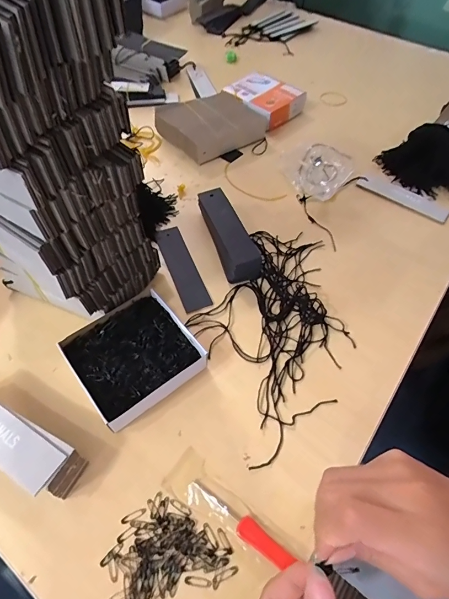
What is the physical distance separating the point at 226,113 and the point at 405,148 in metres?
0.27

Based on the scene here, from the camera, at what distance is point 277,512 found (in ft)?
0.95

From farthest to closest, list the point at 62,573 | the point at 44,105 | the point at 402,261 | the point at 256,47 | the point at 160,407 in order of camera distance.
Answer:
the point at 256,47 → the point at 402,261 → the point at 160,407 → the point at 62,573 → the point at 44,105

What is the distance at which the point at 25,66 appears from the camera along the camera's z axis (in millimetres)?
171

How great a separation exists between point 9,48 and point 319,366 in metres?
0.33

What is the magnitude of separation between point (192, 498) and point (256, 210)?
34.4 cm

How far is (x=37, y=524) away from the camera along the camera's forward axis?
0.28m

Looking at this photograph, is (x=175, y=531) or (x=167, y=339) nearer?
(x=175, y=531)

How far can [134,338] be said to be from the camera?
35.1cm

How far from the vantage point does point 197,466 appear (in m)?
0.31

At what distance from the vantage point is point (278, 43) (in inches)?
30.28

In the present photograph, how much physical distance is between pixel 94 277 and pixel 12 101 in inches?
6.52

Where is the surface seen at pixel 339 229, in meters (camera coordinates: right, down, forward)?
(0.146, -0.089, 0.468)

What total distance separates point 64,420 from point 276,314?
0.750 ft

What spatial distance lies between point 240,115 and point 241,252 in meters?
0.28

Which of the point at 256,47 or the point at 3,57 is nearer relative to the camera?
the point at 3,57

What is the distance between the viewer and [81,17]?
175mm

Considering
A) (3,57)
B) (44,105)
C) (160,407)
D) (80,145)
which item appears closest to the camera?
(3,57)

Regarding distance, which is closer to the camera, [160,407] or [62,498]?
[62,498]

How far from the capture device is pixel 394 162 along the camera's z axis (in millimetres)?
547

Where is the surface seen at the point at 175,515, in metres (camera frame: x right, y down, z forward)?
(-0.038, 0.169, 0.287)

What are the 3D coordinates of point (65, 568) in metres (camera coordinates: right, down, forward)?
(-0.115, 0.194, 0.266)

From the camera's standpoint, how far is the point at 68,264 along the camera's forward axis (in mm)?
296
